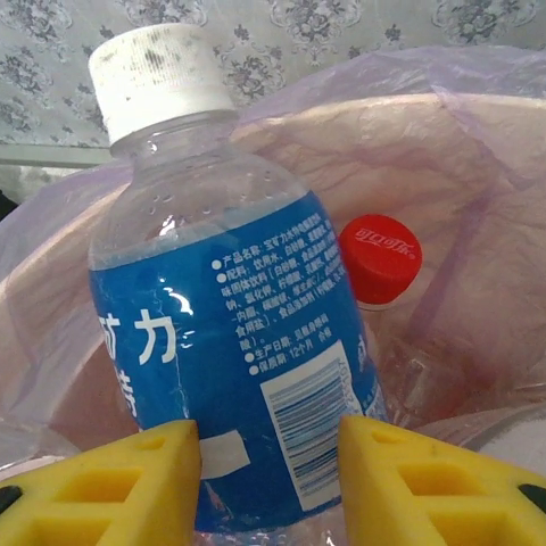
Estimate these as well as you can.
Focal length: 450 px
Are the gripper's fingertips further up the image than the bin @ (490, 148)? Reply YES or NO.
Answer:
NO
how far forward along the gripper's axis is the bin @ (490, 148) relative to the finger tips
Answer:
Roughly 5.6 centimeters
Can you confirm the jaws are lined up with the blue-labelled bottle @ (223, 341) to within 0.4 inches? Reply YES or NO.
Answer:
NO
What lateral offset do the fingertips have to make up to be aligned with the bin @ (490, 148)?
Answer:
Right by 6.2 centimeters
